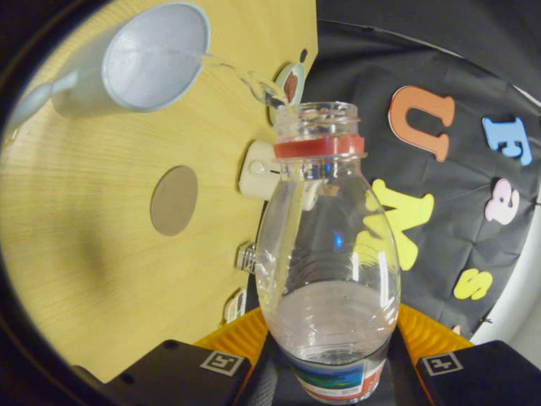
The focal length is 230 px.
What's the camera depth reading for the spot at pixel (531, 175) (inches)? Return JSON. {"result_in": 25.7}
I'd like the distance from the camera to the thin stream. Give it in inches. Return JSON. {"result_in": 14.6}
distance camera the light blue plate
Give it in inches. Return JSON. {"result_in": null}
